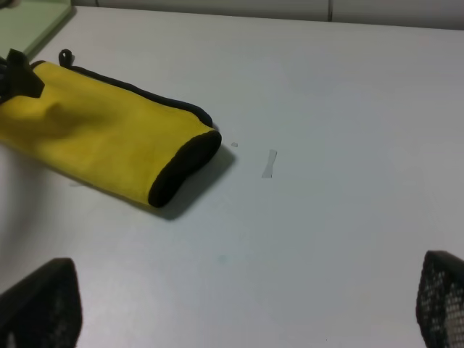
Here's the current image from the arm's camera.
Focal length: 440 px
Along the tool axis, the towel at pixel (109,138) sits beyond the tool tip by 0.337 meters.
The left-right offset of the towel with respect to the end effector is 0.119 meters left.
